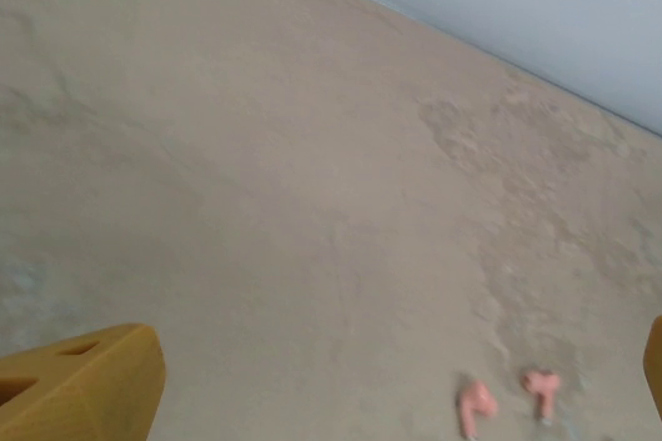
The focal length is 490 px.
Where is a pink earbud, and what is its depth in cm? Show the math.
Position in the image: (476, 397)
Opposite edges: (461, 425), (487, 390)
Apparent span = √((487 - 461)² + (425 - 390)²) = 44 px
Physical span ≈ 2.6 cm
Depth = focal length × physical span / apparent span = 490 × 2.6 / 44 = 29.0 cm
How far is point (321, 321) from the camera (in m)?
0.272
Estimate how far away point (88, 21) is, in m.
0.306
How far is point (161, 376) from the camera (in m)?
0.093
